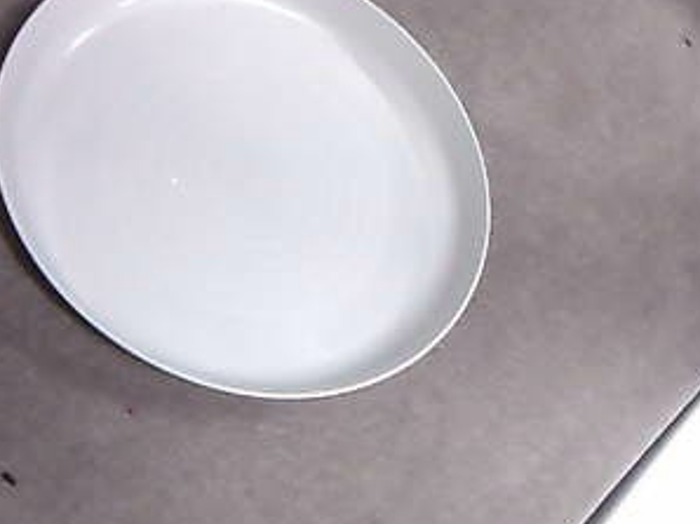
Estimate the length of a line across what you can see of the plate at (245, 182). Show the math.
True span: about 18.9 cm
Edge pixels: (8, 54), (472, 286)
Span in the image = sqrt((472 - 8)^2 + (286 - 54)^2) = 519 px
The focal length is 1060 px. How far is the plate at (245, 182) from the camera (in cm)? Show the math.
Depth = focal length * true span / span in the image = 1060 * 18.9 / 519 = 38.6 cm
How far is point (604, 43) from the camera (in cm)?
53.7
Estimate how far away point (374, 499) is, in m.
0.399
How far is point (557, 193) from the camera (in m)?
0.490
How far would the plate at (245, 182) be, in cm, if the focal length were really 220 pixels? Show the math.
Depth = focal length * true span / span in the image = 220 * 18.9 / 519 = 8.0 cm
